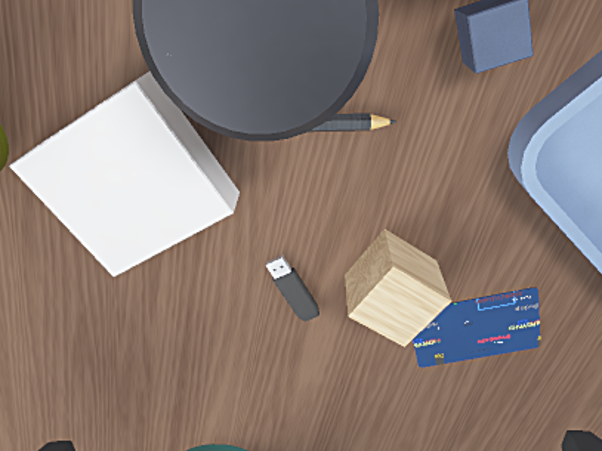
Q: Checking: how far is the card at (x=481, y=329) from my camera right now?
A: Approximately 34.4 centimeters
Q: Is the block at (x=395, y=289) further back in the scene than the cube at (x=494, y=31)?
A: Yes
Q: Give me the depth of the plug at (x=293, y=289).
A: Approximately 32.3 centimeters
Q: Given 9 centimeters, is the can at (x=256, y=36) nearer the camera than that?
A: No
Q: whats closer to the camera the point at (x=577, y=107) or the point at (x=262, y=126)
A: The point at (x=262, y=126)
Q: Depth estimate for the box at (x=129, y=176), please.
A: Approximately 26.5 centimeters
